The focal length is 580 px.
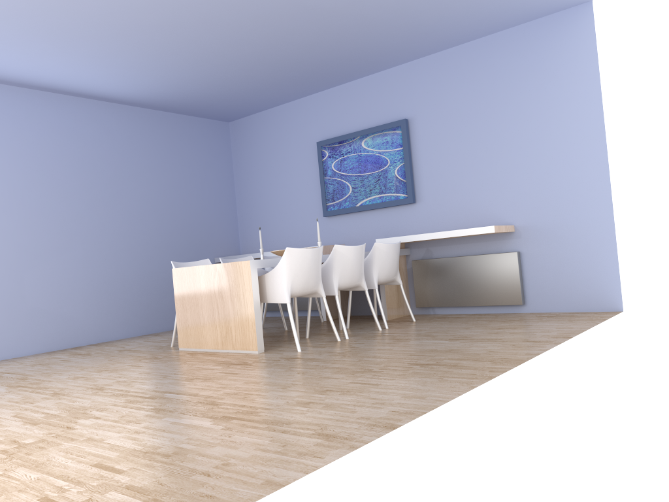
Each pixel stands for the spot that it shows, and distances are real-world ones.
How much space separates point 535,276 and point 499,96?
5.75ft

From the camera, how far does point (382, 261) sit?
541cm

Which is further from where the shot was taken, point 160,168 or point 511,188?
point 160,168

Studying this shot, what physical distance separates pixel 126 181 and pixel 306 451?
17.9ft

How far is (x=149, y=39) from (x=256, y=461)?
4.16 m

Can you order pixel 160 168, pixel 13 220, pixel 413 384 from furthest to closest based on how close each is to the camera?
pixel 160 168 > pixel 13 220 > pixel 413 384

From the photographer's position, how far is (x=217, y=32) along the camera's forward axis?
4.97m

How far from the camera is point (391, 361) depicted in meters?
3.61

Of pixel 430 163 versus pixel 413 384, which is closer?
pixel 413 384

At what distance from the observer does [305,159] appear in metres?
7.16

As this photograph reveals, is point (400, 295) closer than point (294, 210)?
Yes

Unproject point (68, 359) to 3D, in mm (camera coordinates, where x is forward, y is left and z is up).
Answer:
(5155, 2369, -962)

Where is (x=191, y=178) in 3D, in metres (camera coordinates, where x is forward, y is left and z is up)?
(7.43, 1.84, 0.93)

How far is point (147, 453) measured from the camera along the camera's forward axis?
7.10 feet

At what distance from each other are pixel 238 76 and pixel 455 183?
100 inches

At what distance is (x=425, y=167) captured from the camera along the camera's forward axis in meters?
6.11

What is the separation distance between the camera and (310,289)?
15.2 feet

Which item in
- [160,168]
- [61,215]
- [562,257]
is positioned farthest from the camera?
[160,168]

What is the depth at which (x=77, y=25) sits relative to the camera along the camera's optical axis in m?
4.60

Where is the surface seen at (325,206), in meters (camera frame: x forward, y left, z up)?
(6.91, 0.11, 0.53)

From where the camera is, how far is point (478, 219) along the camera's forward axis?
18.9 feet

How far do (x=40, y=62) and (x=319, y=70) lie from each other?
2688mm

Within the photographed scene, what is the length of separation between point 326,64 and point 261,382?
12.6 feet
